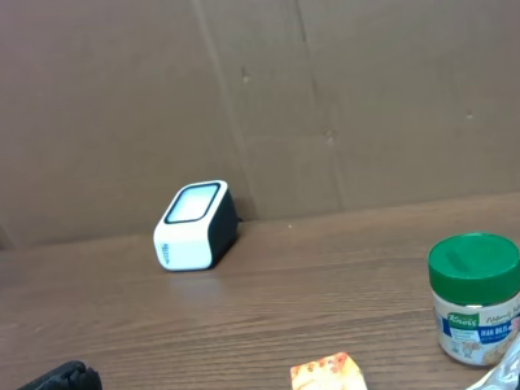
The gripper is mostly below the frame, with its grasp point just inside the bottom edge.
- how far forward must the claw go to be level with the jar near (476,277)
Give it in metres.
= 0.179
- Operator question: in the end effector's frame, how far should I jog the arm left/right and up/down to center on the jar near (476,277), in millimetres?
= 110 right, then 78 down
